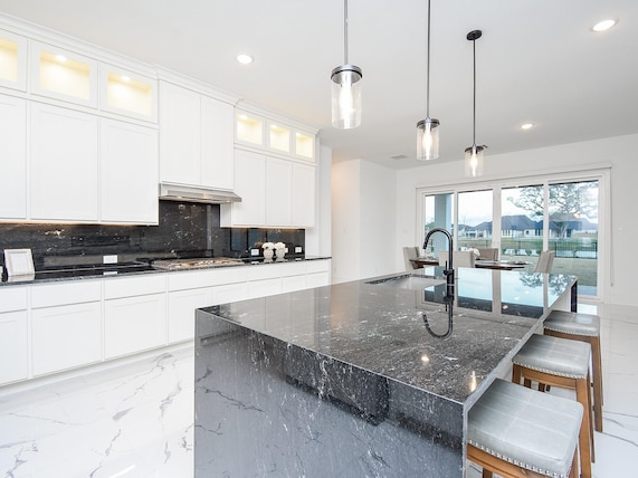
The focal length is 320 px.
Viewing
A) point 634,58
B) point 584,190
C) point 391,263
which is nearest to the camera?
point 634,58

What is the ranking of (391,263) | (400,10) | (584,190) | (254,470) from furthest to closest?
(391,263) > (584,190) > (400,10) > (254,470)

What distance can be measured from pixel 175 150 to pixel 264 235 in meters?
1.76

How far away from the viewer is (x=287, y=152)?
450 cm

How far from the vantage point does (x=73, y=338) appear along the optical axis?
8.08 ft

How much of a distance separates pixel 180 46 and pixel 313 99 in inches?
62.6

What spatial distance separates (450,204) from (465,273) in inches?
206

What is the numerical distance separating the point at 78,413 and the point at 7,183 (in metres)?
1.79

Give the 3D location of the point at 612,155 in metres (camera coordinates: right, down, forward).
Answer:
(4.89, -1.39, 5.46)

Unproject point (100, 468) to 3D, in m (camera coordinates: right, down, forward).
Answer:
(-1.08, 1.13, 1.57)

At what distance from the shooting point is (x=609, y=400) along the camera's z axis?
2.28 m

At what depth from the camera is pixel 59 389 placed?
237 centimetres

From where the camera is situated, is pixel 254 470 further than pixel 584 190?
No

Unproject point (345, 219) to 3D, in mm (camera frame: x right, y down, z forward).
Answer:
(580, -424, 7018)

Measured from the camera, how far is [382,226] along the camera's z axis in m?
7.52

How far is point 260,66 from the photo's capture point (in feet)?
10.3

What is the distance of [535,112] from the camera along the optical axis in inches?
170

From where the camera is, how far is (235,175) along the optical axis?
12.7 feet

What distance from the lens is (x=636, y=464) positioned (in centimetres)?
166

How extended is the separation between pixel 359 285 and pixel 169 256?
250 cm

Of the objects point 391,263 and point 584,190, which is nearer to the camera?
point 584,190

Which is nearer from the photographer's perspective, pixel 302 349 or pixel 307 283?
pixel 302 349

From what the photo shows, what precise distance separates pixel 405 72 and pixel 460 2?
972 millimetres
